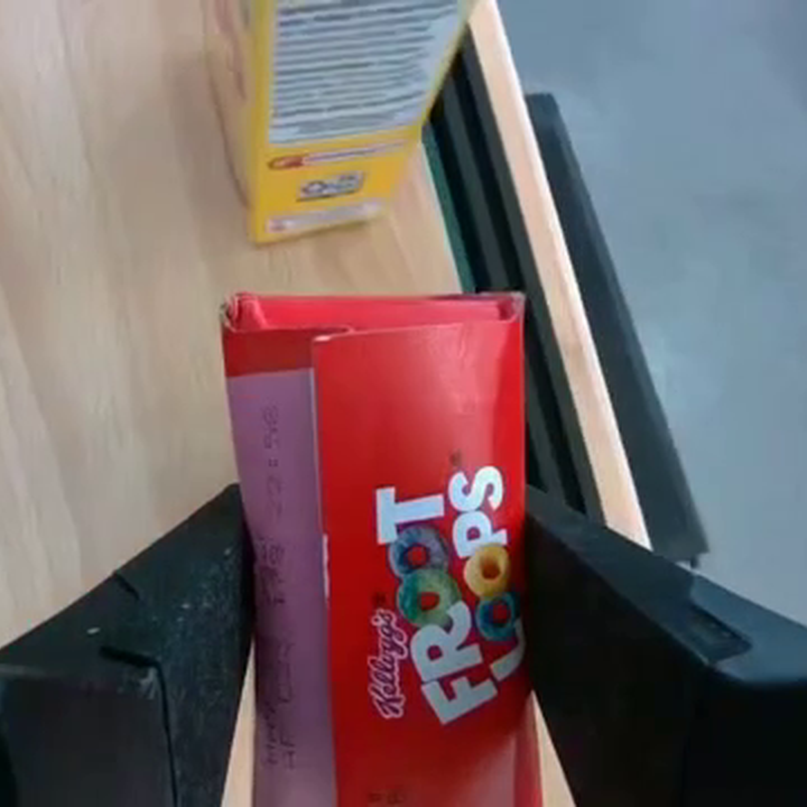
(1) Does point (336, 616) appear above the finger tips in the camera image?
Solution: no
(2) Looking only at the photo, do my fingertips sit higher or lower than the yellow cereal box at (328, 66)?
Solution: lower
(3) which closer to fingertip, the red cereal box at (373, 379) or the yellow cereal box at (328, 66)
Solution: the red cereal box
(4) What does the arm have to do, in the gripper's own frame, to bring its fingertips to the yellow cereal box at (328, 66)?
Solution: 0.010 m to the left, then 0.066 m up, then 0.059 m forward
